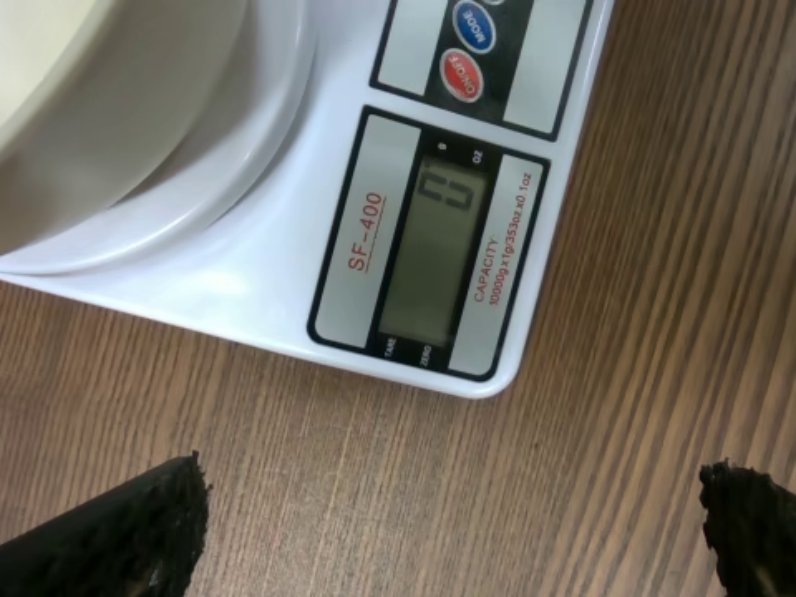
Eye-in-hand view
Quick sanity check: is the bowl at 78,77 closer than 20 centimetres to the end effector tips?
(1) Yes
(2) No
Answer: 1
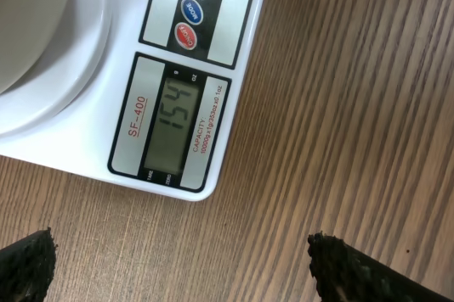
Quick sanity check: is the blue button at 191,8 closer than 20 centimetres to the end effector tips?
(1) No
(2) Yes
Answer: 2
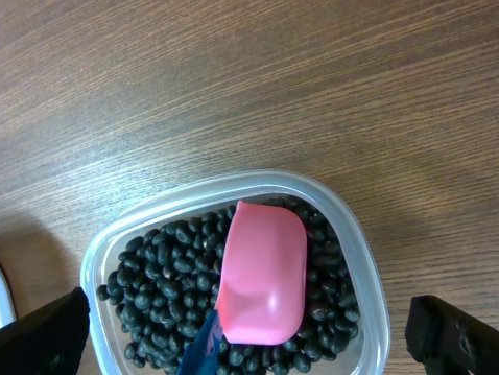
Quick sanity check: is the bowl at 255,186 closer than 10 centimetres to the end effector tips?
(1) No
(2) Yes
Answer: 2
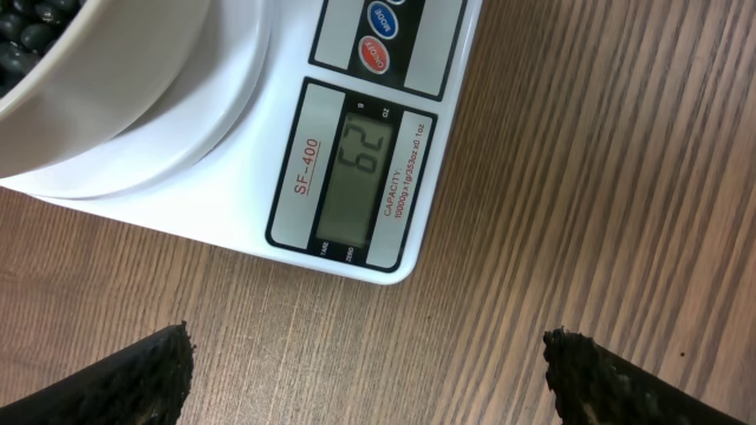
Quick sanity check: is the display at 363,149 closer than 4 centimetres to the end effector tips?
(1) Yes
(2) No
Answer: 2
